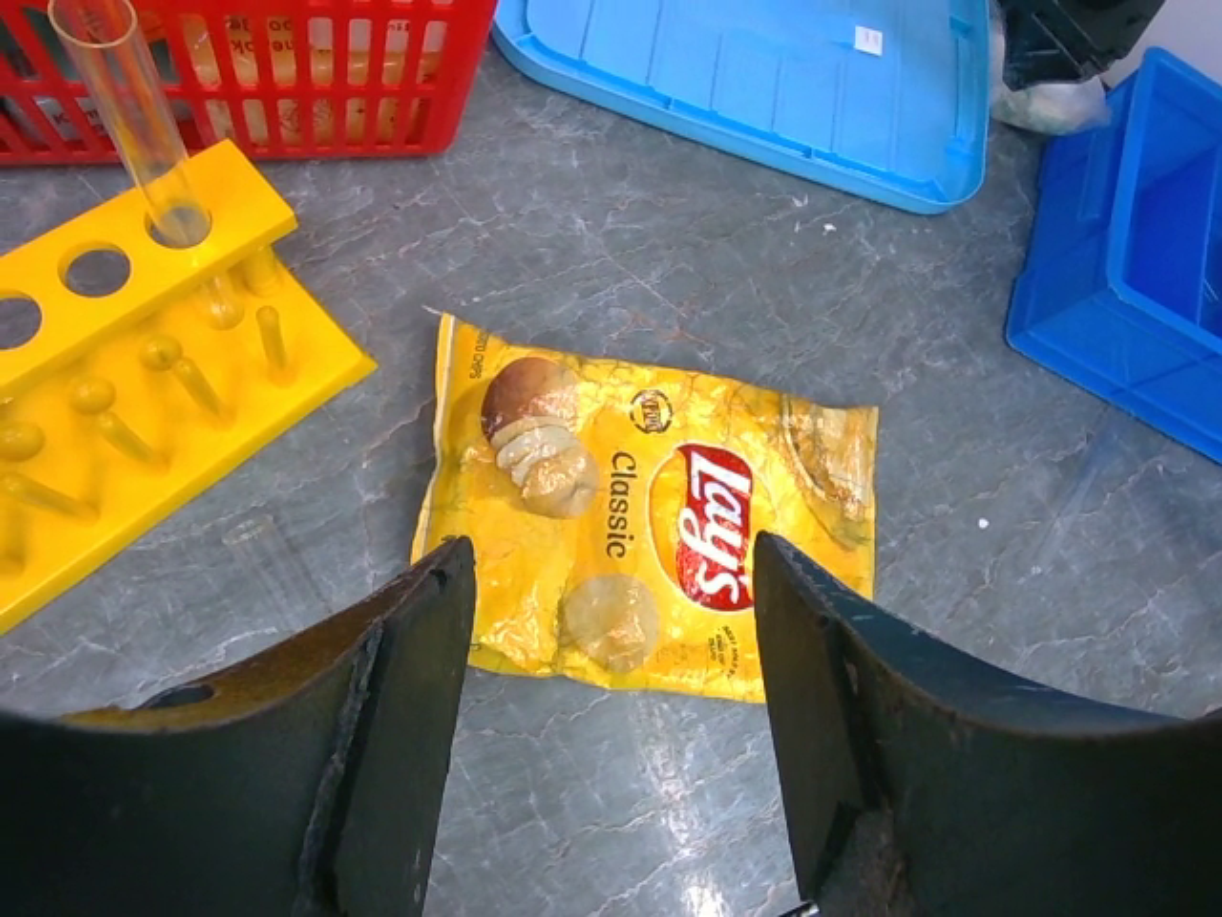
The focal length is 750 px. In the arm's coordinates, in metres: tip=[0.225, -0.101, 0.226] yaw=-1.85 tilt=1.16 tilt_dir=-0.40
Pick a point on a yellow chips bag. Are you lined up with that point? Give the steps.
Yellow chips bag: at (613, 488)
Where the gripper would land if it went straight down: (501, 623)
Error right in the picture ~ 0.053 m
Error up in the picture ~ 0.065 m
Picture right, in the arm's axes = (cos(yaw), sin(yaw)) = (cos(-1.85), sin(-1.85)) = (-0.276, -0.961)
Picture up, in the arm's axes = (-sin(yaw), cos(yaw)) = (0.961, -0.276)
Move = error right * picture right + error up * picture up = 0.053 * (-0.276, -0.961) + 0.065 * (0.961, -0.276) = (0.048, -0.069) m
Target = tip + move = (0.225, -0.101) + (0.048, -0.069) = (0.273, -0.170) m
Distance to move = sqrt(0.048**2 + (-0.069)**2) = 0.084 m
Lined up (within 0.02 m)? 0.084 >= 0.02, so no
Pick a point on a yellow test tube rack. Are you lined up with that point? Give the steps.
Yellow test tube rack: at (138, 400)
Where the gripper would land if it went straight down: (501, 623)
Error right in the picture ~ -0.158 m
Error up in the picture ~ 0.092 m
Picture right, in the arm's axes = (cos(yaw), sin(yaw)) = (cos(-1.85), sin(-1.85)) = (-0.276, -0.961)
Picture up, in the arm's axes = (-sin(yaw), cos(yaw)) = (0.961, -0.276)
Move = error right * picture right + error up * picture up = -0.158 * (-0.276, -0.961) + 0.092 * (0.961, -0.276) = (0.132, 0.126) m
Target = tip + move = (0.225, -0.101) + (0.132, 0.126) = (0.357, 0.025) m
Distance to move = sqrt(0.132**2 + 0.126**2) = 0.182 m
Lined up (within 0.02 m)? 0.182 >= 0.02, so no
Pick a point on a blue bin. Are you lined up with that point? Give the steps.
Blue bin: at (1117, 310)
Where the gripper would land if it went straight down: (501, 623)
Error right in the picture ~ 0.335 m
Error up in the picture ~ 0.175 m
Picture right, in the arm's axes = (cos(yaw), sin(yaw)) = (cos(-1.85), sin(-1.85)) = (-0.276, -0.961)
Picture up, in the arm's axes = (-sin(yaw), cos(yaw)) = (0.961, -0.276)
Move = error right * picture right + error up * picture up = 0.335 * (-0.276, -0.961) + 0.175 * (0.961, -0.276) = (0.076, -0.370) m
Target = tip + move = (0.225, -0.101) + (0.076, -0.370) = (0.301, -0.471) m
Distance to move = sqrt(0.076**2 + (-0.370)**2) = 0.378 m
Lined up (within 0.02 m)? 0.378 >= 0.02, so no
